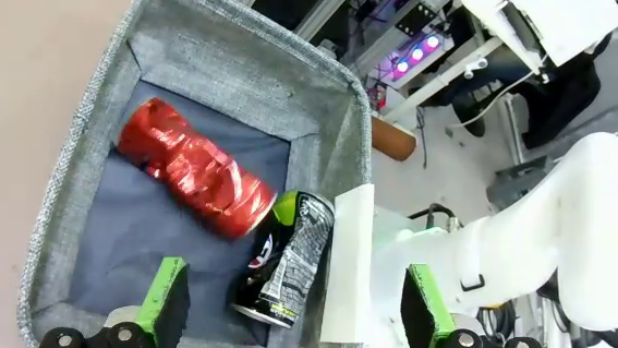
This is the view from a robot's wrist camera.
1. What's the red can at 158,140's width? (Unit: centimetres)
4.7cm
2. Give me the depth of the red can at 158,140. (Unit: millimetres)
282mm
